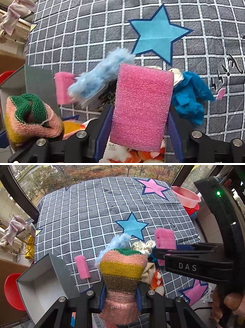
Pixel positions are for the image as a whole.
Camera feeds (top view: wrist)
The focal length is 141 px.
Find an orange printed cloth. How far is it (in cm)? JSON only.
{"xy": [134, 162], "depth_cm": 19.5}
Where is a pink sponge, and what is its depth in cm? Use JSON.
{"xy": [141, 107], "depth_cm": 10.5}
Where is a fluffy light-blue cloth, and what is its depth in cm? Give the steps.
Location: (101, 77)
Edge pixels: (93, 67), (108, 84)
Apparent size = sqrt((108 - 93)^2 + (84 - 67)^2) = 23 px
True size ≈ 3.9 cm
Depth = focal length * true size / apparent size = 141 * 3.9 / 23 = 23.9 cm
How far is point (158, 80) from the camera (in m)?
0.104
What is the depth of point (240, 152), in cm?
5.4
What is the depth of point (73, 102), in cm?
28.9
